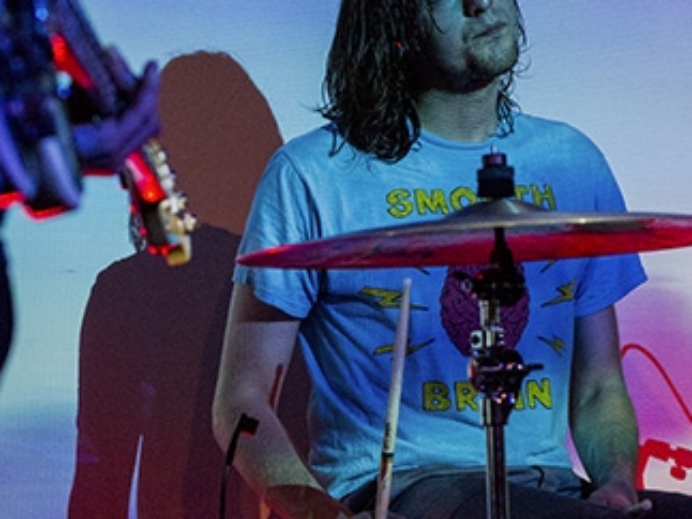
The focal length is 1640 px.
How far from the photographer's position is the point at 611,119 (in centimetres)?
347

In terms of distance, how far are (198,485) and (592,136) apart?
1090 millimetres

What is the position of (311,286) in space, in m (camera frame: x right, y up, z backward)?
(-0.06, -0.05, -3.07)

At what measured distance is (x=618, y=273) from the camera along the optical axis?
10.6 feet

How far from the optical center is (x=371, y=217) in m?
3.14

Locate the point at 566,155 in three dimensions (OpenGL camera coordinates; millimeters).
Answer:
(450, 212, -3321)

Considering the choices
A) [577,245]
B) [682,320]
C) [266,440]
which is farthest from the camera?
[682,320]

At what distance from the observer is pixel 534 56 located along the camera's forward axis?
3.45 meters

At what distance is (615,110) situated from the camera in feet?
11.4

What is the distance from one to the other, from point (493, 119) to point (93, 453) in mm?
1027

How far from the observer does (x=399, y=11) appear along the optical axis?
3.24m

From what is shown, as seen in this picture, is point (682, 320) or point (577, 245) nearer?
point (577, 245)

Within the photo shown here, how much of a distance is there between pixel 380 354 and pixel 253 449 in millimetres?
379

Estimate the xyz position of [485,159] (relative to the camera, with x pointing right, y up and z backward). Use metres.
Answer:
(0.19, 0.14, -2.23)

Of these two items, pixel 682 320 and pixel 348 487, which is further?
pixel 682 320

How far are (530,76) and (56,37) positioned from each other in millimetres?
2406

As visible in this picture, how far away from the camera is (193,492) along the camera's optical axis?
322 centimetres

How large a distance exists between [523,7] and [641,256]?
59 cm

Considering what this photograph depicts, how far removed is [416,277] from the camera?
310 cm

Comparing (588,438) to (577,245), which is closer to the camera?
(577,245)

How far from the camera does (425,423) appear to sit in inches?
120

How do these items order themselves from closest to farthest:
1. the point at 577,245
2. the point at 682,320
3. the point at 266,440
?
the point at 577,245, the point at 266,440, the point at 682,320

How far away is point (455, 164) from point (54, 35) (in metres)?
2.16
